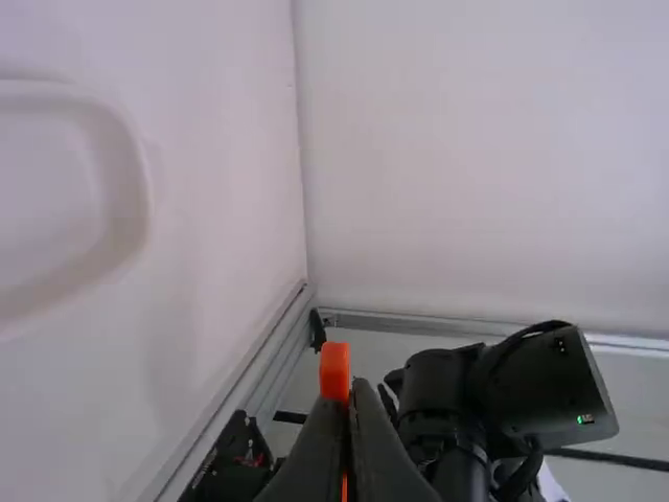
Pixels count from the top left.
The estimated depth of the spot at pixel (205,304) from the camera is 53.8 cm.
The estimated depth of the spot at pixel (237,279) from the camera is 62.5 cm.
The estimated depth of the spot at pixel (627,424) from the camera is 77.6 cm.
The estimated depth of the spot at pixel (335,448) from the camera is 6.5 cm.
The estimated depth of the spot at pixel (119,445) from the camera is 39.5 cm.
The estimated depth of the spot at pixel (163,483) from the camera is 44.6 cm.
